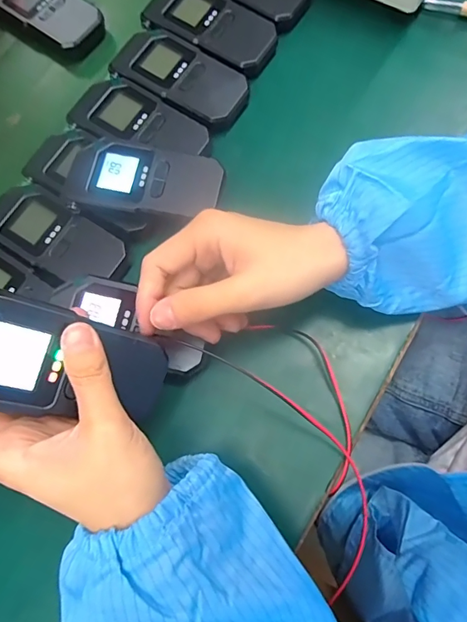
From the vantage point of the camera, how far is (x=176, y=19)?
399 millimetres

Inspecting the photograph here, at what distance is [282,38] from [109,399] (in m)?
0.360

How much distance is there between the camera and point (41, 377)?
0.231m

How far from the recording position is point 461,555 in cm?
25.1

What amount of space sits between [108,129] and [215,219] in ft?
0.563

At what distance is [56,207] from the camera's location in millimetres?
360

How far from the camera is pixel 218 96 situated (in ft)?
1.242

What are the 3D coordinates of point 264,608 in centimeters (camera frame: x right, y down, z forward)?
(1.6, 15.3, 22.0)

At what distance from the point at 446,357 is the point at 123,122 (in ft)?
1.243

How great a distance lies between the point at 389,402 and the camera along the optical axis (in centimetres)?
45.4

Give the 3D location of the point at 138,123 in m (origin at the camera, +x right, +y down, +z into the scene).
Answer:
(-0.079, -0.156, 0.375)

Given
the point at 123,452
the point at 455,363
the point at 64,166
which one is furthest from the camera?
the point at 455,363

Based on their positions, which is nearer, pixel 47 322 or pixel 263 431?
pixel 47 322

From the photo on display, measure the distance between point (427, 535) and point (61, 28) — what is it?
522mm

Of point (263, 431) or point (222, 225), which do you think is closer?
point (222, 225)

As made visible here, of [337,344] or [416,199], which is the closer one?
[416,199]

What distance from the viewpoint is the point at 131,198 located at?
1.102ft

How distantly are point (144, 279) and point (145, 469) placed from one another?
108 mm

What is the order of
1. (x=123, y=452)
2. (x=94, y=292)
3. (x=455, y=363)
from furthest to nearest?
(x=455, y=363)
(x=94, y=292)
(x=123, y=452)

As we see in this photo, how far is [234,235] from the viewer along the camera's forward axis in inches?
10.37

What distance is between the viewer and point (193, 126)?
1.220 feet

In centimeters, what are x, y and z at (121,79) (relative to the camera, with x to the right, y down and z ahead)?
(-9.5, -19.6, 38.4)

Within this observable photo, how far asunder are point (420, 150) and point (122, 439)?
24.2cm
